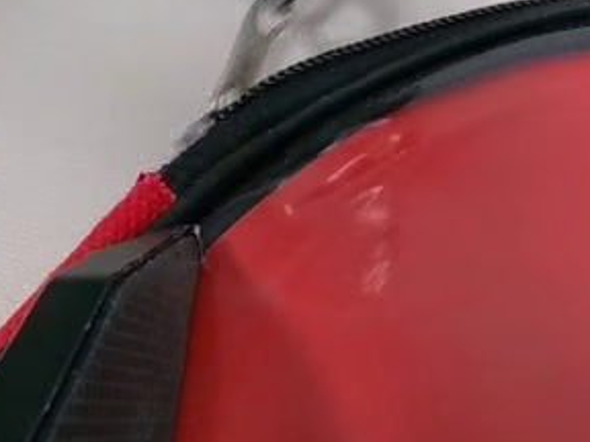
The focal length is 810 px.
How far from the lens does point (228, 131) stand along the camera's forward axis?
10.8 cm

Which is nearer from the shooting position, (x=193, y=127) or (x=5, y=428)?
(x=5, y=428)

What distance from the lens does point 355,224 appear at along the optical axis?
102 mm

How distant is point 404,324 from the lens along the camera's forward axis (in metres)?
0.10

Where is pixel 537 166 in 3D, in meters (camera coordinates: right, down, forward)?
(0.032, -0.007, 0.104)

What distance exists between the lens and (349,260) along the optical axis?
0.330ft

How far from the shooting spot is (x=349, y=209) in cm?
10.3

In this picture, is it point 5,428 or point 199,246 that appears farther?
point 199,246

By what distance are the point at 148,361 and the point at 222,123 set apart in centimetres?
3.7

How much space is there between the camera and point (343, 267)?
100 mm

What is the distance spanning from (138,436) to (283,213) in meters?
0.03

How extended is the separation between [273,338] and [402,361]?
0.051ft

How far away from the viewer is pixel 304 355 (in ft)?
0.32

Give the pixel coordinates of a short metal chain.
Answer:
[281,3]

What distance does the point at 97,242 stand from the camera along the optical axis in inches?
4.00

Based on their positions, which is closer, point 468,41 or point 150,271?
point 150,271

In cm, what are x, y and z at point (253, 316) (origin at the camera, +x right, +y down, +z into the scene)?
(-0.5, 1.1, 10.0)

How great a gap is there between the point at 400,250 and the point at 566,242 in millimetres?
21
